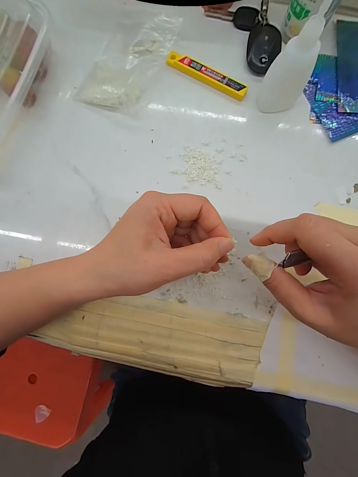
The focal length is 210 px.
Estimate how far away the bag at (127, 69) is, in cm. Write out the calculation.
Endpoints: (163, 14), (104, 109)
True span ≈ 13.1 cm
Apparent span = √((163 - 104)² + (109 - 14)²) = 112 px
Distance from the camera = focal length × true span / apparent span = 210 × 13.1 / 112 = 24.6 cm
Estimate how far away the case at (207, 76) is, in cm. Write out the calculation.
Endpoints: (167, 56), (245, 94)
True span ≈ 10.2 cm
Apparent span = √((245 - 167)² + (94 - 56)²) = 87 px
Distance from the camera = focal length × true span / apparent span = 210 × 10.2 / 87 = 24.6 cm
